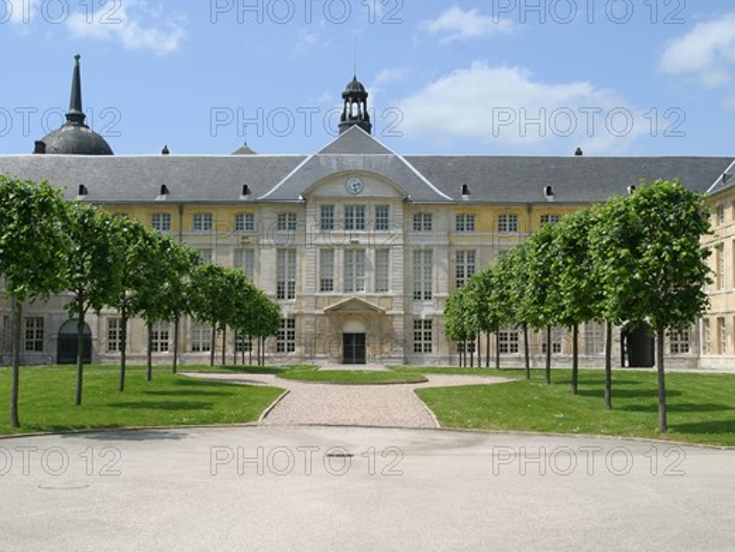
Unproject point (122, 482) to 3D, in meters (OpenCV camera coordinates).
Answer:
(-3.83, 3.21, 14.85)

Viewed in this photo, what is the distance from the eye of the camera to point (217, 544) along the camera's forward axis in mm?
10671

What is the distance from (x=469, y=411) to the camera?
27.2 meters

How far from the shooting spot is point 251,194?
72.1 m

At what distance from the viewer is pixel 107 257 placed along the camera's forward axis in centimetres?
2658

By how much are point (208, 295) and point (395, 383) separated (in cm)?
1337

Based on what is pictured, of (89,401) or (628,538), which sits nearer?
(628,538)

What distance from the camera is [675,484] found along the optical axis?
50.3ft

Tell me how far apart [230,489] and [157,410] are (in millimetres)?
12854

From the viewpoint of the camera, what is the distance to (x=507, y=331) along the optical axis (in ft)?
235

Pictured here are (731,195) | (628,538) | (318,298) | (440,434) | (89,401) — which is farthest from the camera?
(318,298)

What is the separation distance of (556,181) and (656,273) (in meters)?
50.8

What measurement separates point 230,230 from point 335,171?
8981mm

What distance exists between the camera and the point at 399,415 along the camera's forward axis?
26720 millimetres

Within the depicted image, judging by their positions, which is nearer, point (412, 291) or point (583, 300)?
point (583, 300)

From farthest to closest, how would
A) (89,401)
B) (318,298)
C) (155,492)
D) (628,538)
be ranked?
(318,298)
(89,401)
(155,492)
(628,538)

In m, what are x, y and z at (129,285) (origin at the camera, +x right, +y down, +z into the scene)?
(-7.66, 0.32, 30.57)

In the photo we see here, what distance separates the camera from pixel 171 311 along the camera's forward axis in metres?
38.7

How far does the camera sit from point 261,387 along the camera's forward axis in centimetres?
3516

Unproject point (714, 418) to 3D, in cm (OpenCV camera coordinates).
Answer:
(935, 384, 2597)

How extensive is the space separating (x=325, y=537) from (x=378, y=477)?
14.8 ft

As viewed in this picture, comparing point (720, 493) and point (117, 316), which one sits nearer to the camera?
point (720, 493)

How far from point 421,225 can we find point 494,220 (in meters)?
5.52
